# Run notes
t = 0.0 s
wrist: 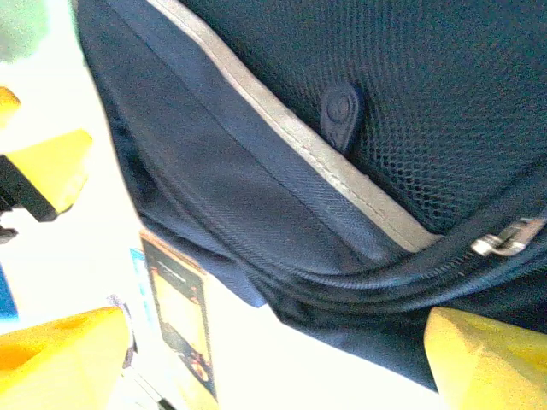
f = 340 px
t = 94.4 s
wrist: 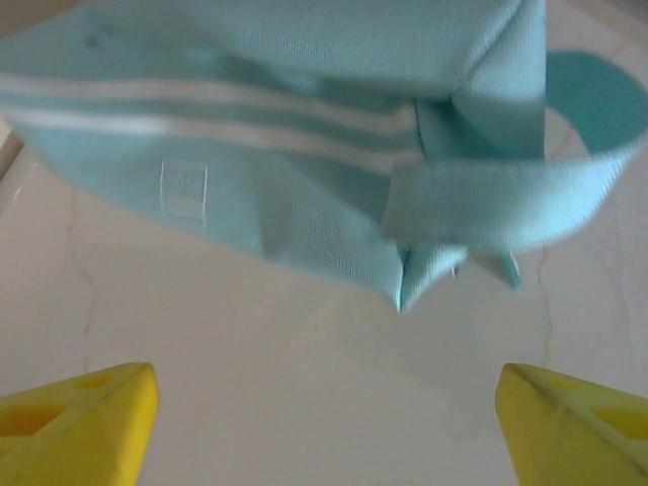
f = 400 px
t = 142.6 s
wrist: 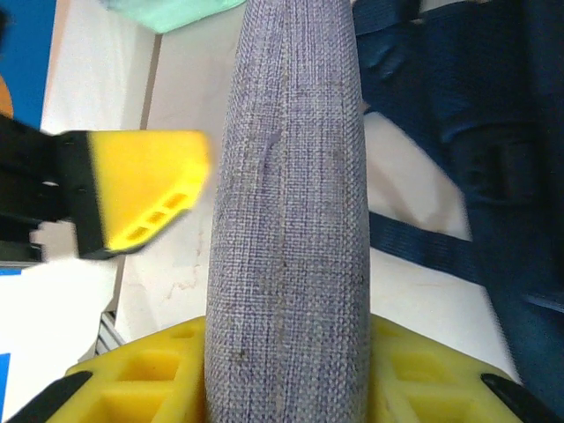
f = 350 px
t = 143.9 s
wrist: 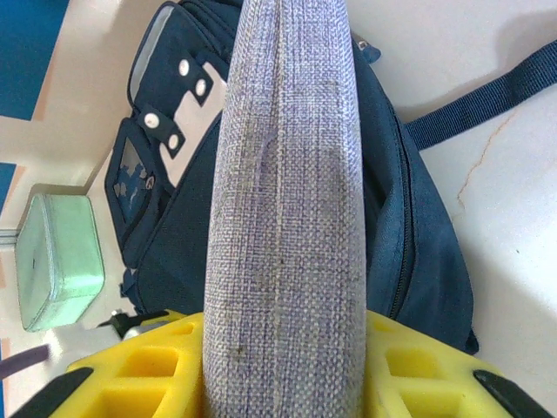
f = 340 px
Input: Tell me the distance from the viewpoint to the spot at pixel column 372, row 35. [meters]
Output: roughly 0.290 metres
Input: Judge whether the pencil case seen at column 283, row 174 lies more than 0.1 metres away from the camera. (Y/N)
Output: N
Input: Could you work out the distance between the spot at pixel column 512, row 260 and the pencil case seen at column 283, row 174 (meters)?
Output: roughly 0.216 metres
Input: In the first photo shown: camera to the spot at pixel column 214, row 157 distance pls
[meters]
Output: roughly 0.138 metres
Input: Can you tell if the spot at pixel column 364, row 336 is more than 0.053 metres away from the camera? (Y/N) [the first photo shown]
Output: Y
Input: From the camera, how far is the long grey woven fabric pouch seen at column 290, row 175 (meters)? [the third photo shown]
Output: roughly 0.065 metres
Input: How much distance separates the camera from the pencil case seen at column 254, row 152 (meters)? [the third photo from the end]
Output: roughly 0.141 metres
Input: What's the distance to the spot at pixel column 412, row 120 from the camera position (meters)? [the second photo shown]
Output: roughly 0.123 metres
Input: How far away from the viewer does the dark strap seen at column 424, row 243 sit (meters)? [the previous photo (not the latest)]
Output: roughly 0.229 metres
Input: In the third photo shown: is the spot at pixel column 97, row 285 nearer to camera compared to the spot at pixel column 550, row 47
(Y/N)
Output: N
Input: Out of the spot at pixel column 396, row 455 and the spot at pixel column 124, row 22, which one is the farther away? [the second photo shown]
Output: the spot at pixel column 396, row 455
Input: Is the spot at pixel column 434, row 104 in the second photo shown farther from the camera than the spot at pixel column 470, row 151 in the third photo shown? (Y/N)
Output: N
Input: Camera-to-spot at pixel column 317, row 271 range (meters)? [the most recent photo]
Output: roughly 0.062 metres
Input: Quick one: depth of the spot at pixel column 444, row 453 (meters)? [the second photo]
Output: roughly 0.160 metres
